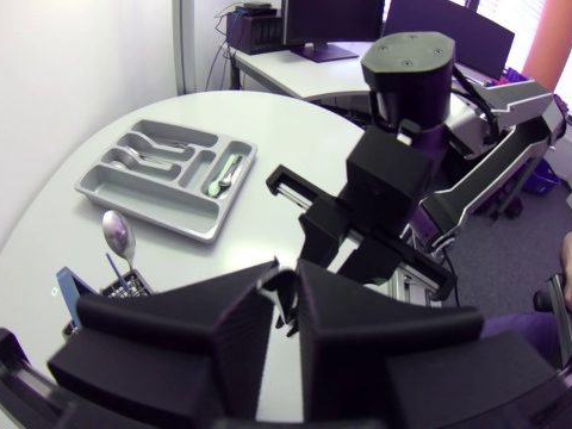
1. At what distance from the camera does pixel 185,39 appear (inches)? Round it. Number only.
28
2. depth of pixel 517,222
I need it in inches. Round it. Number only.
63
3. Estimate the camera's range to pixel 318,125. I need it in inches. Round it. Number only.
30
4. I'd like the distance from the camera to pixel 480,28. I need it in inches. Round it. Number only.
40
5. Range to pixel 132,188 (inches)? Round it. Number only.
21
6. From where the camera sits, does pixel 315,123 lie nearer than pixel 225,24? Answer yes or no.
yes
